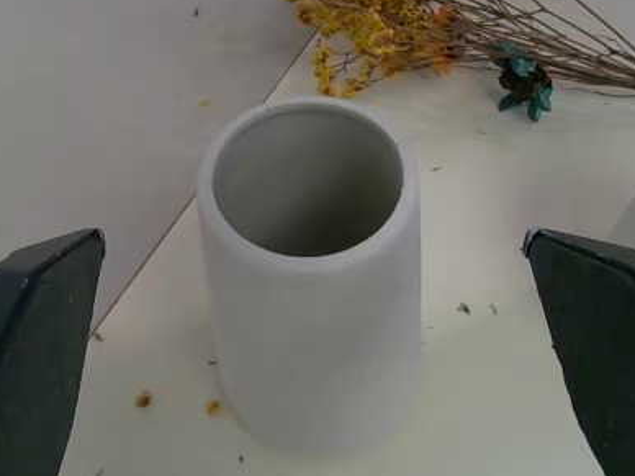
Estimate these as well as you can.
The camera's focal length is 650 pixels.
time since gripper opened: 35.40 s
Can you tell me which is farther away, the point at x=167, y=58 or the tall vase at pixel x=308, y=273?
The point at x=167, y=58
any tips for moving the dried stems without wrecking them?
hold them lightly by the stems, since the dry flower heads can crumble easily.
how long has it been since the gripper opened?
35.40 s
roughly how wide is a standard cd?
about 12 cm
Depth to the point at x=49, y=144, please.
34.5 cm
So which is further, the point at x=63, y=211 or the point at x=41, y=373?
The point at x=63, y=211
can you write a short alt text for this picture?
an empty white cylindrical container stands between two dark gripper fingers, with dried flowers lying behind it.
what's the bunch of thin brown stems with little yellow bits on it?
dried flowers
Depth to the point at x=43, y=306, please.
7.5 cm
